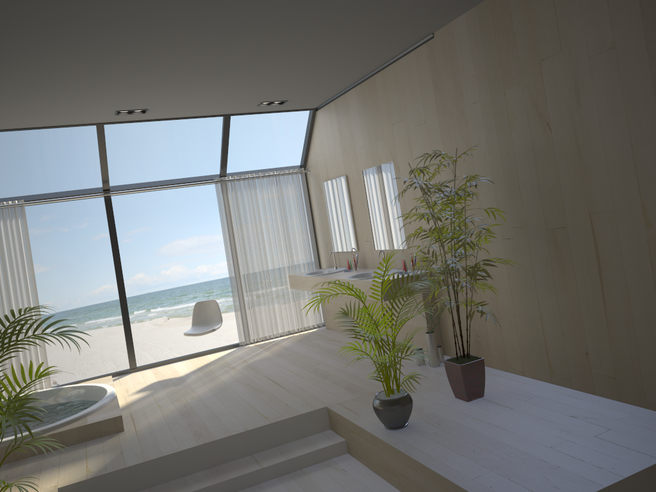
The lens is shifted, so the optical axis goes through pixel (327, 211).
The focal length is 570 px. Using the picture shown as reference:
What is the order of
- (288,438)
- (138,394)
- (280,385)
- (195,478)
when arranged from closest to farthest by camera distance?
1. (195,478)
2. (288,438)
3. (280,385)
4. (138,394)

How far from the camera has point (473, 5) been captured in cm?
413

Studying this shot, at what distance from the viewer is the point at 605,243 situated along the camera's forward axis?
3.41 m

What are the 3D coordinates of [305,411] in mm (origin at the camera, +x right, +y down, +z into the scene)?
(-164, 1479, 4201)

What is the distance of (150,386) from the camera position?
5.71 m

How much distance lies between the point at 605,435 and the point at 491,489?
2.70 ft

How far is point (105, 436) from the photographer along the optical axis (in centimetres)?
435

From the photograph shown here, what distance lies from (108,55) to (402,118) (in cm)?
257

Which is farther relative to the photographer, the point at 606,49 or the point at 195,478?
the point at 195,478

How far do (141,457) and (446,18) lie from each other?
3824 mm

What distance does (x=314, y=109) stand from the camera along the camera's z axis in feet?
22.8

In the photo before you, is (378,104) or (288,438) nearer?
(288,438)

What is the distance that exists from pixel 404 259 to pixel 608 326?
2188 mm

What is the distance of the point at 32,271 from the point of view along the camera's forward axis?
19.9 ft

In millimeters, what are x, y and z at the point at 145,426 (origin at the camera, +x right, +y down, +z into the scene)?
(-1424, 1680, 4432)

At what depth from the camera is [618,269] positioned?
3352mm

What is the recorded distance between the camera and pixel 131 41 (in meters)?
3.78

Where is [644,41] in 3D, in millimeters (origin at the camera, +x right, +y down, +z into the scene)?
(1682, -906, 3011)

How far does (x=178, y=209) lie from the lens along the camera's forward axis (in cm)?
1680

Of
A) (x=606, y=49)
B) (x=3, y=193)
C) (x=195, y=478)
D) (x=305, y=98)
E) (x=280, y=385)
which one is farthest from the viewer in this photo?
(x=3, y=193)

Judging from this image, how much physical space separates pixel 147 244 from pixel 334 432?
13424 mm

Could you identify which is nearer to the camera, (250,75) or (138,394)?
(250,75)

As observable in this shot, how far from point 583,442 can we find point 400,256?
2800 mm
